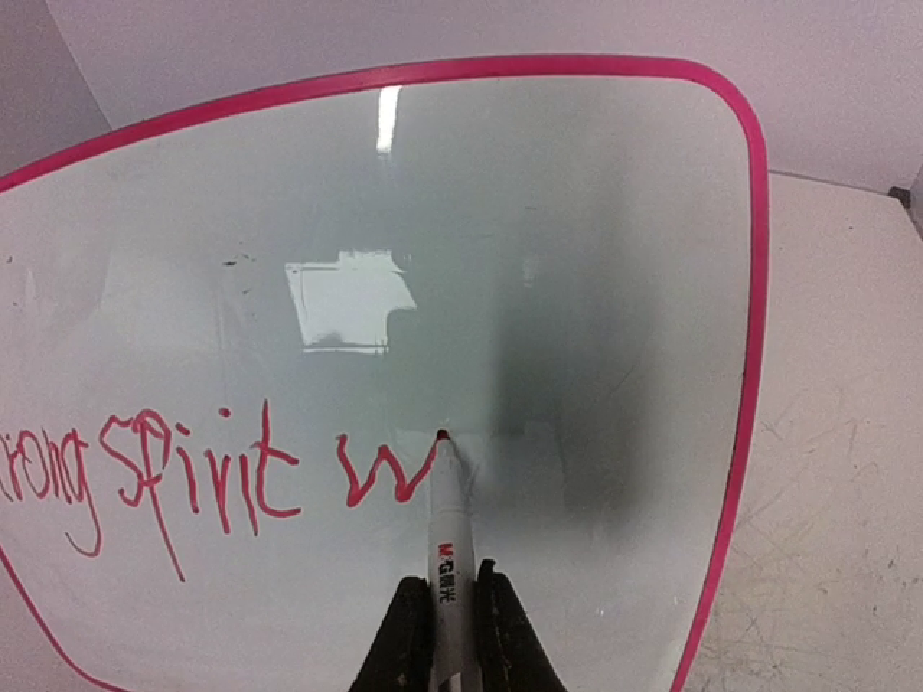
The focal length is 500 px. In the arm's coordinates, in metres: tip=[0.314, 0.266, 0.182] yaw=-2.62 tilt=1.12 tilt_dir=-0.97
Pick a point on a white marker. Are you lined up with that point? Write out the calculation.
White marker: at (456, 673)
Spot straight below the gripper: (506, 642)
Gap right in the image ~ 0.002 m
Gap up in the image ~ -0.017 m
Image right, in the arm's axes = (cos(yaw), sin(yaw)) = (cos(-2.62), sin(-2.62)) = (-0.867, -0.498)
Image up, in the arm's axes = (-sin(yaw), cos(yaw)) = (0.498, -0.867)
Move = gap right * image right + gap up * image up = 0.002 * (-0.867, -0.498) + (-0.017) * (0.498, -0.867) = (-0.010, 0.014) m
Goal = tip + move = (0.314, 0.266) + (-0.010, 0.014) = (0.304, 0.280) m
Length of the move = sqrt((-0.010)**2 + 0.014**2) = 0.017 m
Lined up (within 0.02 m)? 0.017 < 0.02, so yes
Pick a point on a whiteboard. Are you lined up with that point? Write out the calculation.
Whiteboard: at (274, 284)
Spot straight below the gripper: (506, 642)
Gap right in the image ~ -0.051 m
Gap up in the image ~ 0.079 m
Image right, in the arm's axes = (cos(yaw), sin(yaw)) = (cos(-2.62), sin(-2.62)) = (-0.867, -0.498)
Image up, in the arm's axes = (-sin(yaw), cos(yaw)) = (0.498, -0.867)
Move = gap right * image right + gap up * image up = -0.051 * (-0.867, -0.498) + 0.079 * (0.498, -0.867) = (0.084, -0.043) m
Goal = tip + move = (0.314, 0.266) + (0.084, -0.043) = (0.398, 0.223) m
Length of the move = sqrt(0.084**2 + (-0.043)**2) = 0.094 m
Lined up (within 0.02 m)? 0.094 >= 0.02, so no
